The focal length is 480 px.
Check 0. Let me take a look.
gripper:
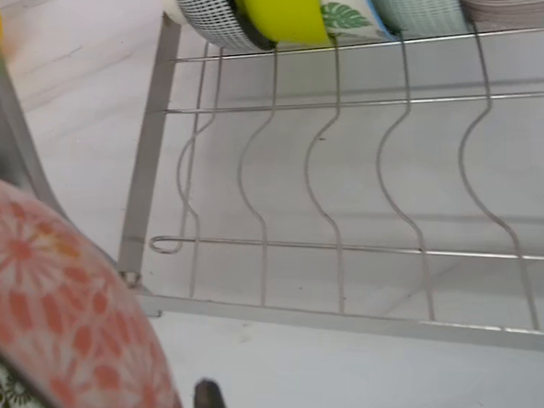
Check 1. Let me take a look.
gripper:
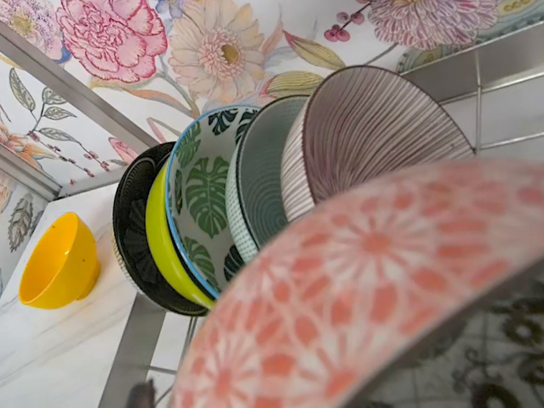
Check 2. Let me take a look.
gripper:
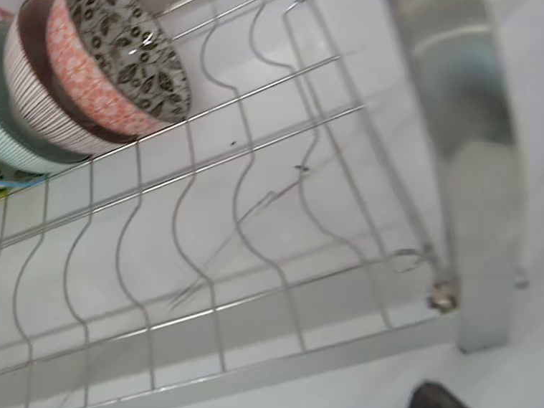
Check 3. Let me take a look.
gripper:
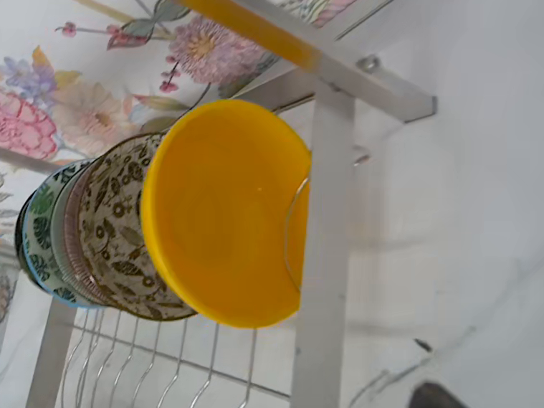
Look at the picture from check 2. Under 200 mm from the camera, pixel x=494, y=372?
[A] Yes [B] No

B

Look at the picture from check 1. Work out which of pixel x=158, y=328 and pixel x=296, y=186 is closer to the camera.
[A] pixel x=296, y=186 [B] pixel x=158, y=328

A

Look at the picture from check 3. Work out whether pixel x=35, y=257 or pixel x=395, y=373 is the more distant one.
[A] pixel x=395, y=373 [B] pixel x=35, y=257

B

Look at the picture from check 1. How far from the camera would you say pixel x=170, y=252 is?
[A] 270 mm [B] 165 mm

A

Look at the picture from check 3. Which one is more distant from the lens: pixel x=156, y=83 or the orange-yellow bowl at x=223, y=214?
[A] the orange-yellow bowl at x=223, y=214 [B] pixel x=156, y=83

B

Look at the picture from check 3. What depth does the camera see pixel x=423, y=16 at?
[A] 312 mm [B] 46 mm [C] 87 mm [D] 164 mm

A

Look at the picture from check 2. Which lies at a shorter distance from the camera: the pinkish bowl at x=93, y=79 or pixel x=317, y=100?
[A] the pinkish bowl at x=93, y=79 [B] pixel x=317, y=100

A

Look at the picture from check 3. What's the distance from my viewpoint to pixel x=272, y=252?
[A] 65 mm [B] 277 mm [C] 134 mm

B

